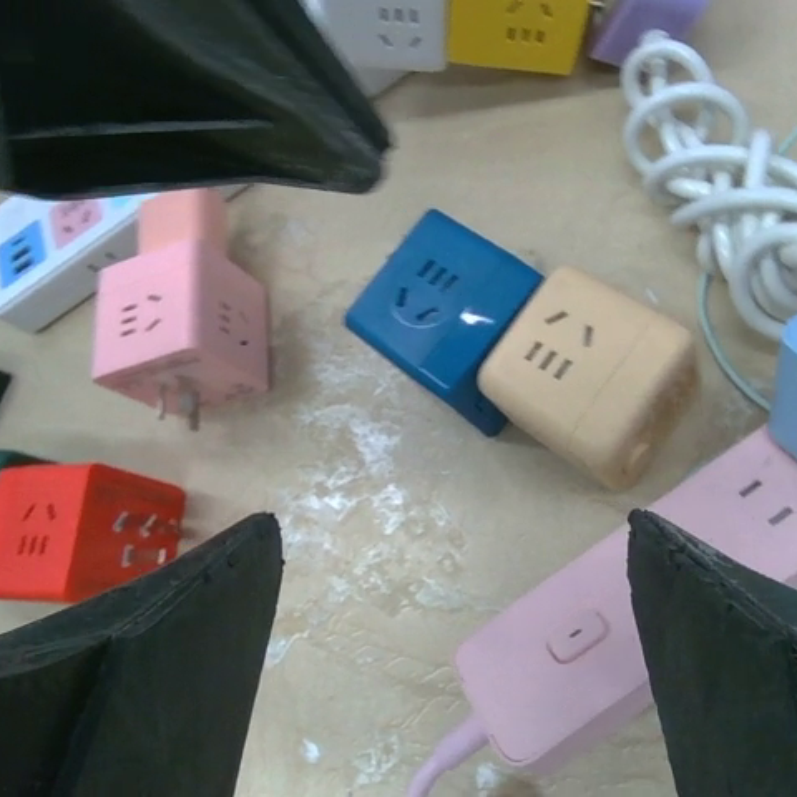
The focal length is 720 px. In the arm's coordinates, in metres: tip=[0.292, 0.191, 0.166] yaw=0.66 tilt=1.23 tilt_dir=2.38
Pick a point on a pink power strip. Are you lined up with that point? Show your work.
Pink power strip: at (552, 671)
Going straight down, the gripper lands at: (563, 591)
Gap right in the picture ~ -0.003 m
Gap up in the picture ~ -0.024 m
Picture right, in the arm's axes = (cos(yaw), sin(yaw)) = (cos(0.66), sin(0.66)) = (0.790, 0.613)
Picture up, in the arm's axes = (-sin(yaw), cos(yaw)) = (-0.613, 0.790)
Move = gap right * picture right + gap up * picture up = -0.003 * (0.790, 0.613) + (-0.024) * (-0.613, 0.790) = (0.012, -0.021) m
Goal = tip + move = (0.292, 0.191) + (0.012, -0.021) = (0.304, 0.170) m
Length of the move = sqrt(0.012**2 + (-0.021)**2) = 0.024 m
Lined up (within 0.02 m)? 0.024 >= 0.02, so no
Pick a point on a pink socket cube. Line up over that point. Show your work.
Pink socket cube: at (180, 303)
Going straight down, the gripper lands at: (563, 591)
Gap right in the picture ~ -0.163 m
Gap up in the picture ~ 0.131 m
Picture right, in the arm's axes = (cos(yaw), sin(yaw)) = (cos(0.66), sin(0.66)) = (0.790, 0.613)
Picture up, in the arm's axes = (-sin(yaw), cos(yaw)) = (-0.613, 0.790)
Move = gap right * picture right + gap up * picture up = -0.163 * (0.790, 0.613) + 0.131 * (-0.613, 0.790) = (-0.209, 0.004) m
Goal = tip + move = (0.292, 0.191) + (-0.209, 0.004) = (0.083, 0.195) m
Length of the move = sqrt((-0.209)**2 + 0.004**2) = 0.209 m
Lined up to begin with (within 0.02 m)? 0.209 >= 0.02, so no
